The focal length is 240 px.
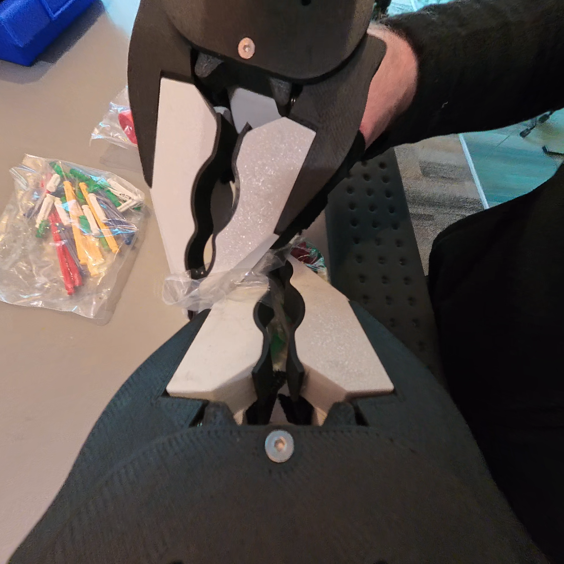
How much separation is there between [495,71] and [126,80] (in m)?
0.391

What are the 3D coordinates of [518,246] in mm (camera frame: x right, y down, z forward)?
(166, -25, 166)

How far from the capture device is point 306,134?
88mm

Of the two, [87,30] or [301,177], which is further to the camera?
[87,30]

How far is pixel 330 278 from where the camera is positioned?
0.822 feet

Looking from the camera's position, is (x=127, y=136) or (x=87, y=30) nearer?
(x=127, y=136)

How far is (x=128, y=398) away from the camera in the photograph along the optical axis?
2.43 inches

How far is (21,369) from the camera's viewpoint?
0.184 m

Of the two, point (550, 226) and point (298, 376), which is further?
point (550, 226)

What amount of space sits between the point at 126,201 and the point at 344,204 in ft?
0.736

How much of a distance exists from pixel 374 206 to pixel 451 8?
146mm

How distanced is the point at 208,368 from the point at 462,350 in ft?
0.695

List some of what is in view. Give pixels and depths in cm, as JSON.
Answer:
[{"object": "grey table", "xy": [61, 366], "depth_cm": 18.9}]

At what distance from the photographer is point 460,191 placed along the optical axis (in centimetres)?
173.8

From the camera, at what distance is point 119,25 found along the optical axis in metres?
0.340

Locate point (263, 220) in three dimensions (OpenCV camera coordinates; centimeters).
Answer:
(-0.7, -2.5, 9.7)

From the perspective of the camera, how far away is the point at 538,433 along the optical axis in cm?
14.0

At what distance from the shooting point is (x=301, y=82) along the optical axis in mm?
82
